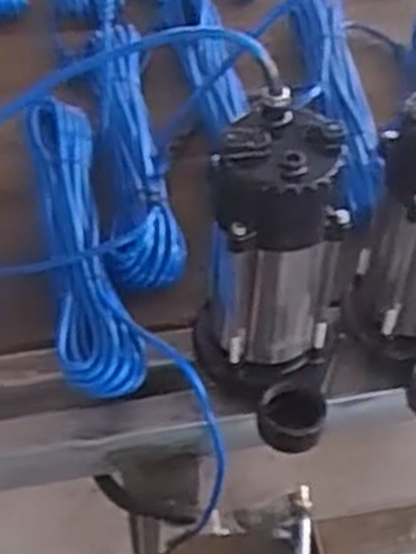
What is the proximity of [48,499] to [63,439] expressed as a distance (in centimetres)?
84.6

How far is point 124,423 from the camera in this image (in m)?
0.749

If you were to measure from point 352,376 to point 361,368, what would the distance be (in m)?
0.011

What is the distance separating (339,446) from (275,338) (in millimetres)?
924

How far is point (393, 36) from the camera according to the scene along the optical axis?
1.100 m

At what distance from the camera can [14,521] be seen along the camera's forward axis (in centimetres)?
152.9

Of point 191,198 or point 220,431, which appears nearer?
point 220,431

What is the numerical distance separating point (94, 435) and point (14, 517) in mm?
867

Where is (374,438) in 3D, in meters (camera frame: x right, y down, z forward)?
(0.300, 0.292, 1.623)

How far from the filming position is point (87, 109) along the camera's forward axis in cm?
99.5

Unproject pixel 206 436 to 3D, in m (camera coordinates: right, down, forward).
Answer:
(-0.001, 0.135, 0.762)

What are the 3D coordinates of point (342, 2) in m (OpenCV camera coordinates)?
(0.160, -0.324, 1.114)

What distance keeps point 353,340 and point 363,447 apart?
0.890m

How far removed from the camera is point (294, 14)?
1.049 m

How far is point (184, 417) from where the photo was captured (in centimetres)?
75.8

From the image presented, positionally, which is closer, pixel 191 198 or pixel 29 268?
pixel 29 268

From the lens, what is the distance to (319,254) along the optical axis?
29.27 inches

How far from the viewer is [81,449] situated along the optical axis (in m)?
0.743

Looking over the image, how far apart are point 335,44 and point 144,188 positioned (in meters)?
0.314

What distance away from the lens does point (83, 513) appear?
1.541m
